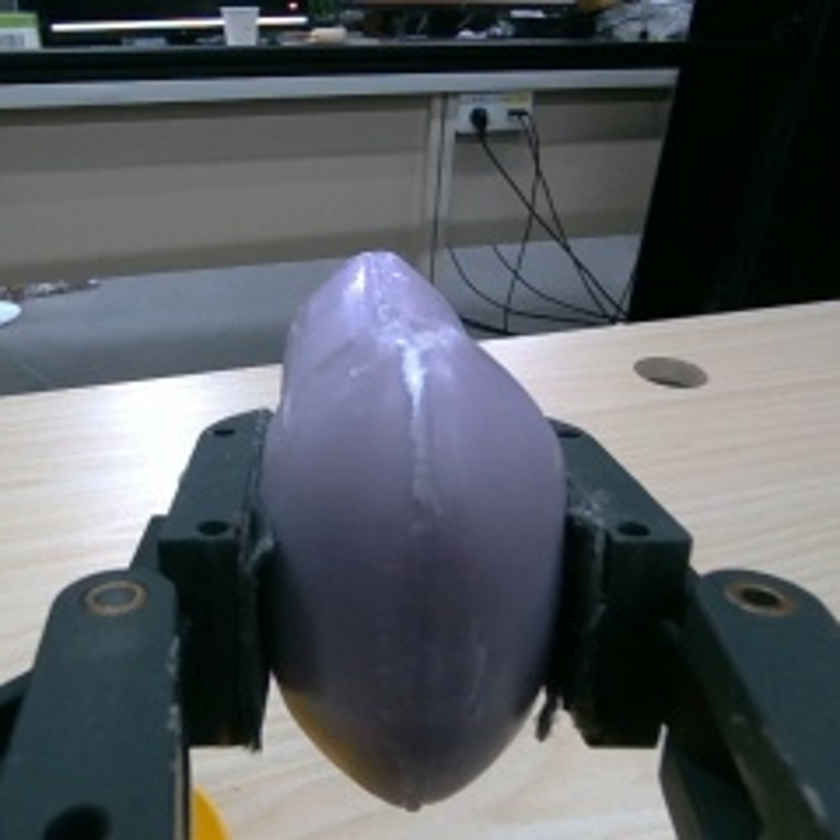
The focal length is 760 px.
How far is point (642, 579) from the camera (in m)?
0.075
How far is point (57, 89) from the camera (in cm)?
124.5
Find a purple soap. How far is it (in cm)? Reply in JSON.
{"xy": [414, 477], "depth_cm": 7.1}
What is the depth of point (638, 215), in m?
2.150
